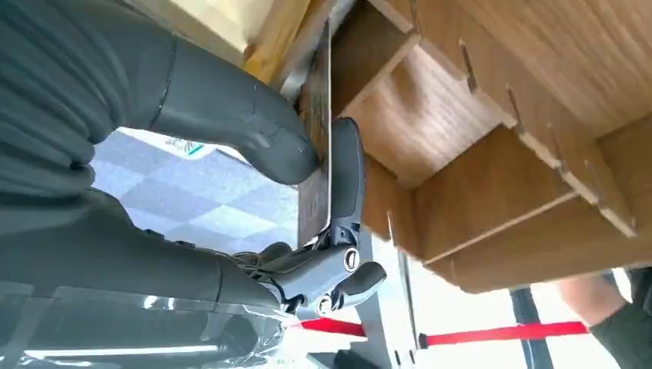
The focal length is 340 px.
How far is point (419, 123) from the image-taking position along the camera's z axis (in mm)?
185

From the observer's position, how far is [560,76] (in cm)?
14.8

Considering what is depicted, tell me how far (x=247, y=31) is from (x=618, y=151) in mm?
205

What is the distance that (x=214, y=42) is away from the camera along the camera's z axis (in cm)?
20.4

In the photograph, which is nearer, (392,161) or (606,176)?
(606,176)

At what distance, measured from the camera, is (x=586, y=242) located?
0.508 feet

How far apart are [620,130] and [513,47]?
71 mm

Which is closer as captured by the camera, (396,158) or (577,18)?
(577,18)

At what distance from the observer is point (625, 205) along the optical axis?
0.477ft

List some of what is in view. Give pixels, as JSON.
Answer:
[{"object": "thin card", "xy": [316, 201]}]

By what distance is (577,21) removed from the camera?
5.15 inches

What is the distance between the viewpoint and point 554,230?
16.8 centimetres

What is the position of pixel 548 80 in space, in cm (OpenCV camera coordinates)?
(10.1, -4.7, 15.1)

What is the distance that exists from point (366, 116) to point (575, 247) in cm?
12.2

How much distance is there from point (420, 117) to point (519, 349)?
320.2 centimetres

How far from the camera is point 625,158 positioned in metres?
0.154

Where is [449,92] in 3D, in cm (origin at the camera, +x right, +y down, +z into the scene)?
(6.2, -4.6, 16.7)
